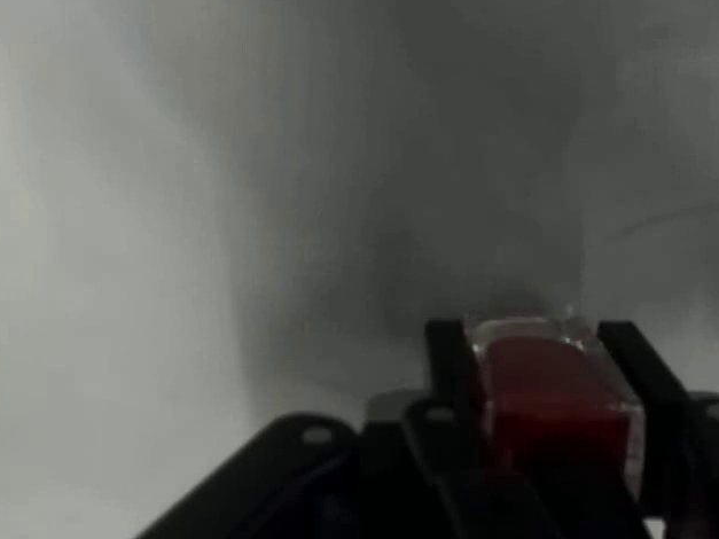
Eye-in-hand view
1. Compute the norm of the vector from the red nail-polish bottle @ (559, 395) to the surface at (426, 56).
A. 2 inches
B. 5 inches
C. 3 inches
C. 3 inches
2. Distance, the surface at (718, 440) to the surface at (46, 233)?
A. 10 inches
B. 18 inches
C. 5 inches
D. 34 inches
C. 5 inches
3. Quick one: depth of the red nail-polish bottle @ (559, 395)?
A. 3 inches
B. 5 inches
B. 5 inches
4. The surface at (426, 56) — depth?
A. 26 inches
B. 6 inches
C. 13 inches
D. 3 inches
B. 6 inches
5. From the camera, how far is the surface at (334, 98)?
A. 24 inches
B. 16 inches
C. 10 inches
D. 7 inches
D. 7 inches
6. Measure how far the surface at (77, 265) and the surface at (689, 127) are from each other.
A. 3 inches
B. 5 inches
B. 5 inches
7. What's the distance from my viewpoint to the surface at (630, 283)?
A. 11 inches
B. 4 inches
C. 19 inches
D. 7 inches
D. 7 inches
